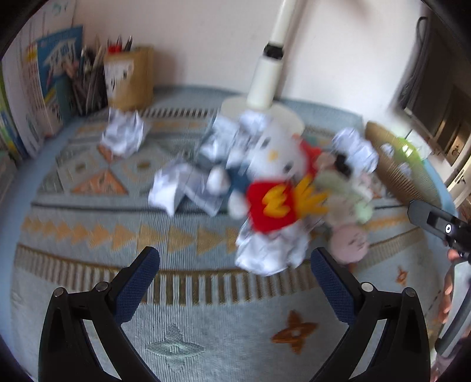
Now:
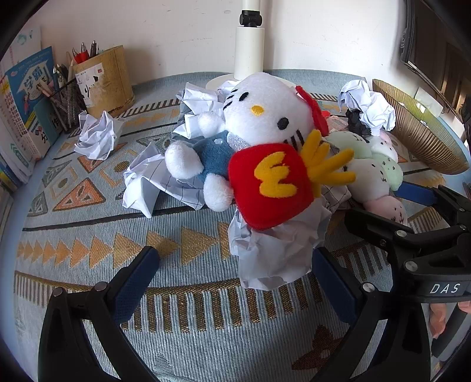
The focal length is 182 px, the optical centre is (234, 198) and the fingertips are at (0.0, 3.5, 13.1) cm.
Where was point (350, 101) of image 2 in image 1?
[339, 147]
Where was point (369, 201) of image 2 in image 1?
[337, 228]
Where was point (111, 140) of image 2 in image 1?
[138, 141]
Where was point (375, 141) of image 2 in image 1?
[354, 181]
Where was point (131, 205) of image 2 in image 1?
[157, 203]
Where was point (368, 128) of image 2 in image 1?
[350, 169]
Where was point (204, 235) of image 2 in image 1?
[216, 234]
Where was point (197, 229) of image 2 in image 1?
[210, 228]
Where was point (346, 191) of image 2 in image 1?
[320, 219]
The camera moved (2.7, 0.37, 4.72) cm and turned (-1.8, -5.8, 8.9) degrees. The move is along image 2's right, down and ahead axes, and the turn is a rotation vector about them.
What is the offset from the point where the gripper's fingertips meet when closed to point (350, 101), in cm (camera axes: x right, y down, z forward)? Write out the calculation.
Same point in image 1: (339, 147)
Lens distortion: too large to triangulate
Depth by eye ≈ 16.4 cm
Right of the camera ≈ 14.0 cm
Down from the camera ≈ -11.7 cm
From the fingertips = (right, down, depth) - fingertips = (14.0, -11.7, 16.4) - (0.0, 3.5, 13.1) = (14.0, -15.2, 3.3) cm
Is that point where the fingertips would close? no
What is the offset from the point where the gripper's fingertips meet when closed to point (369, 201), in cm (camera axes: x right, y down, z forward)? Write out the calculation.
Same point in image 1: (337, 228)
Lens distortion: too large to triangulate
Depth by eye ≈ 13.2 cm
Right of the camera ≈ 12.2 cm
Down from the camera ≈ 0.3 cm
From the fingertips = (right, down, depth) - fingertips = (12.2, 0.3, 13.2) - (0.0, 3.5, 13.1) = (12.2, -3.2, 0.1) cm
Is that point where the fingertips would close? no
